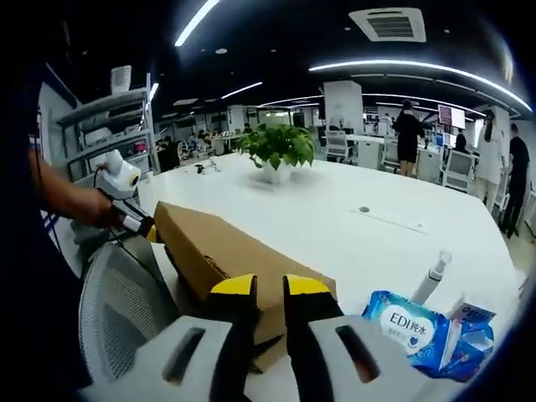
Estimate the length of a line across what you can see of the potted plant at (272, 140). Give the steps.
True size ≈ 24.6 cm
Edges: (260, 124), (293, 166)
Size in pixels = √((293 - 260)² + (166 - 124)²) = 53 px
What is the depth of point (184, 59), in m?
2.414
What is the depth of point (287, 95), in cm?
550.0
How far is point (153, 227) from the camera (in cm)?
26.3
